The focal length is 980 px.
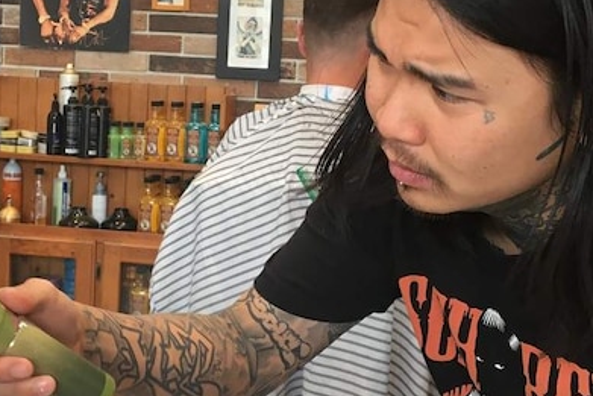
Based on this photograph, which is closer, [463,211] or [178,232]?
[463,211]

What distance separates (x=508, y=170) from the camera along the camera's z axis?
1017 millimetres

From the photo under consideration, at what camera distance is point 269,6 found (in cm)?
373

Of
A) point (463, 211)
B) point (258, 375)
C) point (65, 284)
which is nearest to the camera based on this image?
point (463, 211)

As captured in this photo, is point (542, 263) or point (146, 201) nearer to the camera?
point (542, 263)

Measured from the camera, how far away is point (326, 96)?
274cm

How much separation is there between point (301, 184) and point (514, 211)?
1.44 meters

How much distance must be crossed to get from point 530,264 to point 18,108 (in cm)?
303

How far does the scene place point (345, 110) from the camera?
137 cm

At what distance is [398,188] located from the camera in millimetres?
1153

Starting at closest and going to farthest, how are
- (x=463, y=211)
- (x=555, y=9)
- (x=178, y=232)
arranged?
(x=555, y=9), (x=463, y=211), (x=178, y=232)

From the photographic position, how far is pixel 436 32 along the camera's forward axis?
38.2 inches

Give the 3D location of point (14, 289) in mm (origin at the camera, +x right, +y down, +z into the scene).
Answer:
(-385, 125, 1312)

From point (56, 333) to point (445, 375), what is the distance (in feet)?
1.72

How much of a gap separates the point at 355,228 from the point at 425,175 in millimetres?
293

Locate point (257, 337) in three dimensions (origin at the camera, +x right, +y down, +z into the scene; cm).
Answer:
(-6, 20, 143)

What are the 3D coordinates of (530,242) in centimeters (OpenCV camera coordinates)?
(26, 5, 113)

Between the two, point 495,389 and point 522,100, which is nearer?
point 522,100

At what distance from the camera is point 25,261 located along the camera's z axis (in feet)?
11.9

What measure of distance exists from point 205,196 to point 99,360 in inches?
51.7

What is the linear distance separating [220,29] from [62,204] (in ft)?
3.00

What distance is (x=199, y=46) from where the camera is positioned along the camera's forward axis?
12.4 ft

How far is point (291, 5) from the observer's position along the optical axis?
3.74 meters
